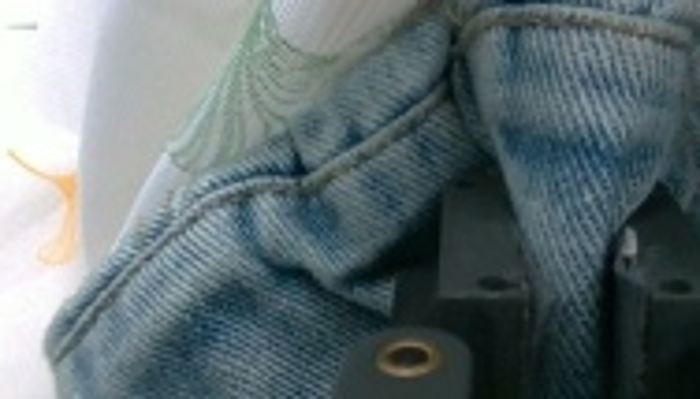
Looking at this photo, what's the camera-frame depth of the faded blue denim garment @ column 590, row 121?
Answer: approximately 8.9cm
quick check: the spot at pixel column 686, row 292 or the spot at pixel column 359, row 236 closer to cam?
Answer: the spot at pixel column 686, row 292
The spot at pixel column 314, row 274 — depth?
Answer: approximately 10.3cm
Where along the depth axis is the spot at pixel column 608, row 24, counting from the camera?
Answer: approximately 8.8cm
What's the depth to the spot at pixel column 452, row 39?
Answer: approximately 10.0cm
